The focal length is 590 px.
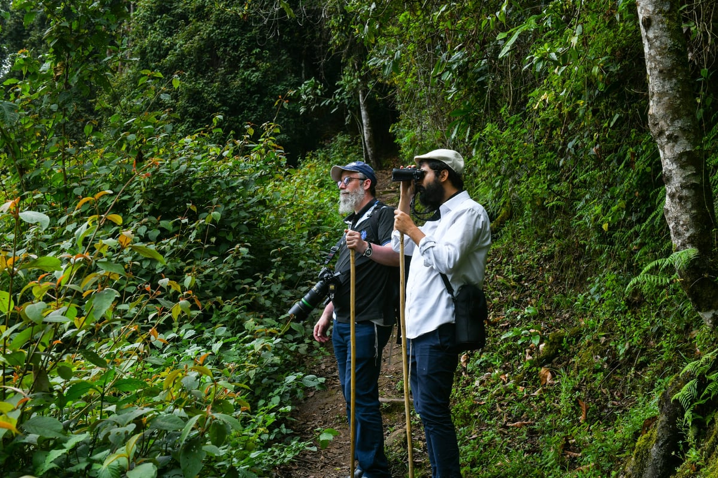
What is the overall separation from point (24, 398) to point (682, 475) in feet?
10.2

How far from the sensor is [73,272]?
2.47m

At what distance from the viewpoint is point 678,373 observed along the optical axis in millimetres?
3703

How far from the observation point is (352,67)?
16.2m

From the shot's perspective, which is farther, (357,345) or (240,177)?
(240,177)

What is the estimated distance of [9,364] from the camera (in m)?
2.33

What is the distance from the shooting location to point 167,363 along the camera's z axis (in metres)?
4.04

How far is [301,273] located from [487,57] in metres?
3.58

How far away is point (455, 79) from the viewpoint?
734 centimetres

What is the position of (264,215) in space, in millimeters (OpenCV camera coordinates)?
(-1258, -306, 7812)

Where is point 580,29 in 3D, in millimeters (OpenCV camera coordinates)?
(1575, -1490, 4184)

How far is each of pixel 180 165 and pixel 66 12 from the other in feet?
6.57

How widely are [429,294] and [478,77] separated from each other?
4583mm

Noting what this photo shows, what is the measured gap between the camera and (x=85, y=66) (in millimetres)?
6402

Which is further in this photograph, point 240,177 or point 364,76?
point 364,76

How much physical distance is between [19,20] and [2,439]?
2566 centimetres

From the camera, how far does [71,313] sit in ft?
7.82

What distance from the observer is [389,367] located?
6.76 meters

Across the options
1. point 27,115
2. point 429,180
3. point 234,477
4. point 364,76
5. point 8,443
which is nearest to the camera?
point 8,443

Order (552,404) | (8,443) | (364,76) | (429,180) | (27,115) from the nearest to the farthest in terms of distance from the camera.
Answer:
(8,443) < (429,180) < (552,404) < (27,115) < (364,76)

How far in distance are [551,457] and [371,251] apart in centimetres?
195

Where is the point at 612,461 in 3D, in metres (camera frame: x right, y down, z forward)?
(1.66, 1.46, 3.85)
